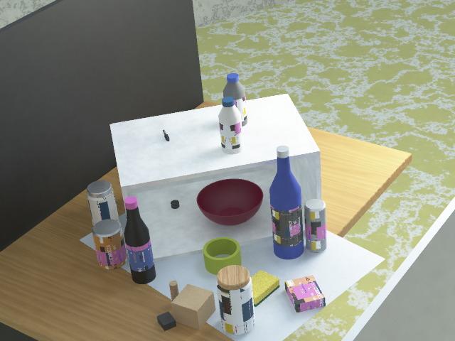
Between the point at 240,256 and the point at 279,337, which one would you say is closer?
the point at 279,337

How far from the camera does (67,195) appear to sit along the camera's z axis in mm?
2525

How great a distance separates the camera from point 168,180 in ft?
6.950

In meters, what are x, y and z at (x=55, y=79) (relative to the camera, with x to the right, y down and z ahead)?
(-0.461, -0.244, 2.365)

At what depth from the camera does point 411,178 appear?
4062 millimetres

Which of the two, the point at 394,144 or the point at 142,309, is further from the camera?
the point at 394,144

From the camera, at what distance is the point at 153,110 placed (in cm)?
275.4

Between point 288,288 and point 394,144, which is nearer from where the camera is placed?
point 288,288

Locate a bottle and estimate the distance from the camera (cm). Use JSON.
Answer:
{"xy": [286, 209], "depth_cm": 211.9}

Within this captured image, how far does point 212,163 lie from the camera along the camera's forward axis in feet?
7.076

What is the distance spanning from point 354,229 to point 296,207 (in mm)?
1697

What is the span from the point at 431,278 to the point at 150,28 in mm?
1130

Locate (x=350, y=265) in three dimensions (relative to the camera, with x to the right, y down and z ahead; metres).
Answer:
(0.301, 0.232, 2.162)

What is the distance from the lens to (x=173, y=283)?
2.060 m

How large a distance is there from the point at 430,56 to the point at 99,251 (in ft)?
11.038

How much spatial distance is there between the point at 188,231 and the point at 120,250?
0.655ft

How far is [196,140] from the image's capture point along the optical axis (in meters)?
2.255

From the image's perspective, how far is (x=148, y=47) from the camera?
2656 mm
